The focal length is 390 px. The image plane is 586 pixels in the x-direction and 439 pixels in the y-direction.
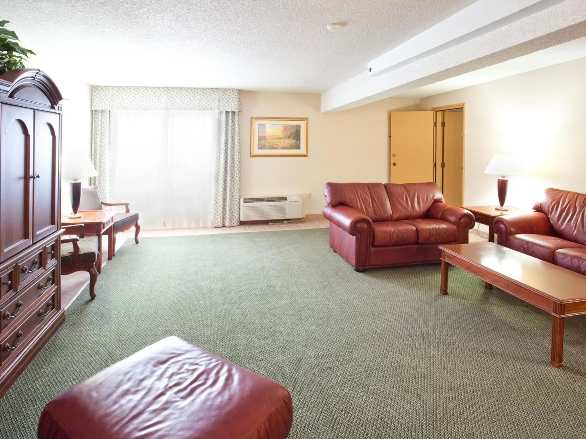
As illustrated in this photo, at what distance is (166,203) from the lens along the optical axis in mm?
6582

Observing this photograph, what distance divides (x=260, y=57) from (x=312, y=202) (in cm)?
340

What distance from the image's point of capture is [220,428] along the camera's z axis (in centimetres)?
121

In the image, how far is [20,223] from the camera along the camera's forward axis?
2.18 meters

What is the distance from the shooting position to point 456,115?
23.0 ft

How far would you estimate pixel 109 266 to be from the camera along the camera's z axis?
4329 mm

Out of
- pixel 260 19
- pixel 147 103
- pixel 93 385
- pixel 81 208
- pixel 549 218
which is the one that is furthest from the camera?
pixel 147 103

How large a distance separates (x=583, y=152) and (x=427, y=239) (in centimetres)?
205

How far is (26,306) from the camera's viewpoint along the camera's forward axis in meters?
2.30

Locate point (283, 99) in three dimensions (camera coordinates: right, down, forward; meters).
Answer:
(-0.17, -2.10, 6.91)

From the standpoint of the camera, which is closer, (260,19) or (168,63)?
(260,19)

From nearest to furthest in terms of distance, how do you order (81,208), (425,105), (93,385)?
(93,385) < (81,208) < (425,105)

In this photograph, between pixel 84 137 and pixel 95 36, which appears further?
pixel 84 137

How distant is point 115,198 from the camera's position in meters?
6.41

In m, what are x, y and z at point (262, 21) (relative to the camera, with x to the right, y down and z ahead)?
(-0.25, -1.64, 3.27)

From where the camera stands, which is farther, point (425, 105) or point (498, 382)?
point (425, 105)

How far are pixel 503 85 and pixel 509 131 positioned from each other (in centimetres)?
66

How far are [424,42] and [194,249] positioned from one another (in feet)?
11.6

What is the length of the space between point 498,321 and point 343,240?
1886 millimetres

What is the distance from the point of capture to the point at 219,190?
6676 millimetres

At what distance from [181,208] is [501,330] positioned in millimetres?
5233

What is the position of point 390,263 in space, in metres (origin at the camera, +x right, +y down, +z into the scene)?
(1.04, 0.47, 4.19)

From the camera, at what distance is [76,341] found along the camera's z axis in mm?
2571
